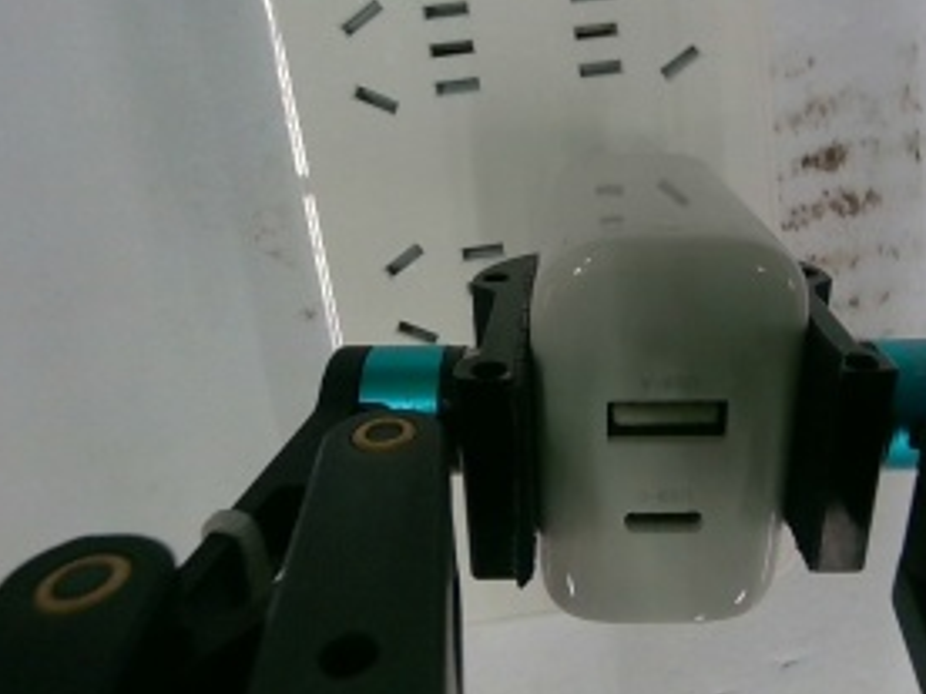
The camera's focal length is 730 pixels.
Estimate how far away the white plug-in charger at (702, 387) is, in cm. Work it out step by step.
Physical size ≈ 3.0 cm
Edges: (538, 387), (796, 387)
Size in the image = 796 - 538 = 258 px
Distance from the camera = focal length × physical size / size in the image = 730 × 3.0 / 258 = 8.5 cm
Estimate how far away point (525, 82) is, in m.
0.127
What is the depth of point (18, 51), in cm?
14.5
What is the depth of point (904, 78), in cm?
16.1
